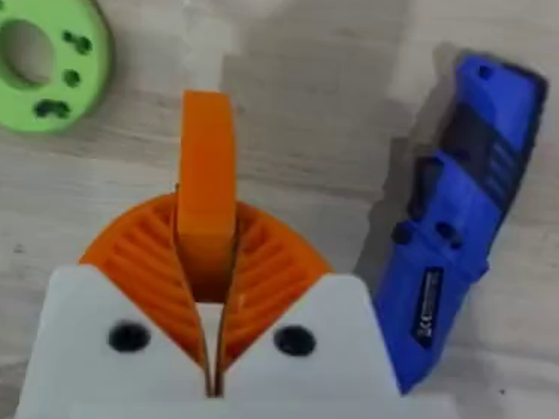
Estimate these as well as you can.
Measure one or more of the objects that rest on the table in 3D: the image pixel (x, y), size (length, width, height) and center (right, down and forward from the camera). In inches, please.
- blue utility knife: [462, 195]; [7.7, 1.9, 1.6]; [3.5, 0.5, 13.0] in

